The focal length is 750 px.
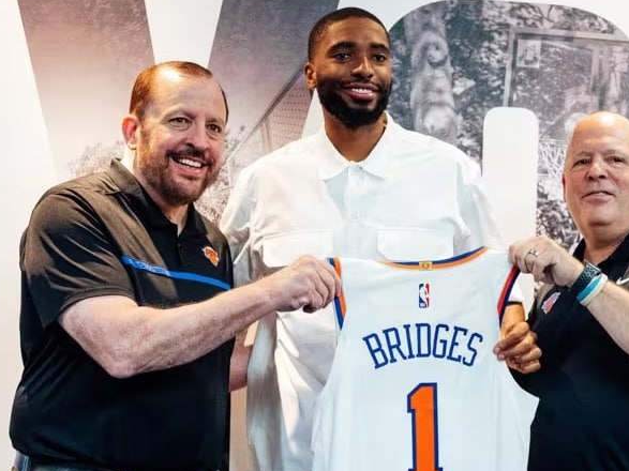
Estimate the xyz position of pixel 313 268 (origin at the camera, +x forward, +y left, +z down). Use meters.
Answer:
(1.66, 0.00, 0.07)

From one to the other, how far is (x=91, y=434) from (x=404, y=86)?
1.61 meters

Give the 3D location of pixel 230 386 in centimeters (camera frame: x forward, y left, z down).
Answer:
(230, 26, 47)

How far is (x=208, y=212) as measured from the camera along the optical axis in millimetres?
2619

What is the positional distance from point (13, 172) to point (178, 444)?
4.18 ft

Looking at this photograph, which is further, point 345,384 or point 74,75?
point 74,75

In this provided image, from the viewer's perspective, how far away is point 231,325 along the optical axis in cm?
165

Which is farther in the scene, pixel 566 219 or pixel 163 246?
pixel 566 219

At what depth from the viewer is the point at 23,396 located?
1.73 metres

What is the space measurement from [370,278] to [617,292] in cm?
57

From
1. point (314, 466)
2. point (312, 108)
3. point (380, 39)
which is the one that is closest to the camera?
point (314, 466)

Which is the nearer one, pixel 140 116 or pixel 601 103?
pixel 140 116

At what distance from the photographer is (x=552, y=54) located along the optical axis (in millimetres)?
2705

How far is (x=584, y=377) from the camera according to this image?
6.39 ft

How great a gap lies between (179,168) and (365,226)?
56 centimetres

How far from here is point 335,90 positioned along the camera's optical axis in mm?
2173

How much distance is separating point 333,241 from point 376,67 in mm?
521

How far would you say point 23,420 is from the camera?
1707 millimetres

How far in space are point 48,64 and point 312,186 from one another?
41.6 inches

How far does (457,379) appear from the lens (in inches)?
71.3

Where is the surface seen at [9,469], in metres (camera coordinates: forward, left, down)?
(2.51, 1.03, 0.79)

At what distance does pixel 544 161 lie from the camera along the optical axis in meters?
2.70

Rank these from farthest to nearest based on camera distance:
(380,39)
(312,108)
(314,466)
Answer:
1. (312,108)
2. (380,39)
3. (314,466)
